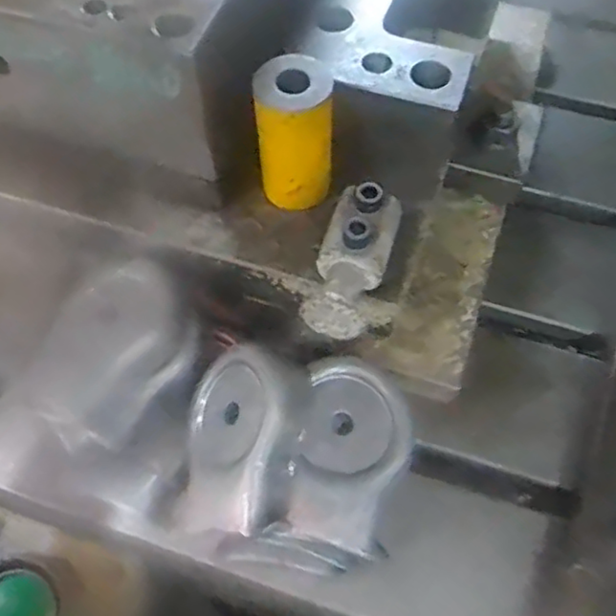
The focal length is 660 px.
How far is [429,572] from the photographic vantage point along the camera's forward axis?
0.650 m

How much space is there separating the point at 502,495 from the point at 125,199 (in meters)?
0.398

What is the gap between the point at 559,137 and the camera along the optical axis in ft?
2.313

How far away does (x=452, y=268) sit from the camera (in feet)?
1.910

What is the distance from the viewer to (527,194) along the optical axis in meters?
0.656

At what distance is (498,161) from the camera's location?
1.985ft

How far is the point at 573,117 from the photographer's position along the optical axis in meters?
0.719

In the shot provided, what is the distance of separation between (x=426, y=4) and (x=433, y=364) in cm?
30.7

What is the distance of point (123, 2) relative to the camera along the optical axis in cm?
39.2

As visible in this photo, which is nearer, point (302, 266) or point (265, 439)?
point (265, 439)

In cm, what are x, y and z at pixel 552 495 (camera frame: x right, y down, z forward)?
(20.3, 15.5, 54.8)

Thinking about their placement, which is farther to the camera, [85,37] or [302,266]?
[302,266]

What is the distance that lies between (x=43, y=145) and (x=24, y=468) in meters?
0.257

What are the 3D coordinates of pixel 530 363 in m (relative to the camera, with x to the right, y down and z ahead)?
(0.198, 0.049, 0.589)

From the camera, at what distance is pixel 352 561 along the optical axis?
1.525ft

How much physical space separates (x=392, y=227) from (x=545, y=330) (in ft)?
0.850

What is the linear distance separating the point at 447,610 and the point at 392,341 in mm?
267

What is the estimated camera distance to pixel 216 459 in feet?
1.459

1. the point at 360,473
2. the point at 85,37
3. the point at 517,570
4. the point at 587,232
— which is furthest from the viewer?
the point at 587,232

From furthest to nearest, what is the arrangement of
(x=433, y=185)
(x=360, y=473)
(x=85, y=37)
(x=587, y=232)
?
(x=587, y=232), (x=433, y=185), (x=360, y=473), (x=85, y=37)

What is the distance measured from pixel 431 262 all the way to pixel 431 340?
0.251 ft

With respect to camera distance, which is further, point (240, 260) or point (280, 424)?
point (240, 260)

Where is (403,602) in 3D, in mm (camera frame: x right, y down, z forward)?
(97, 298, 669)
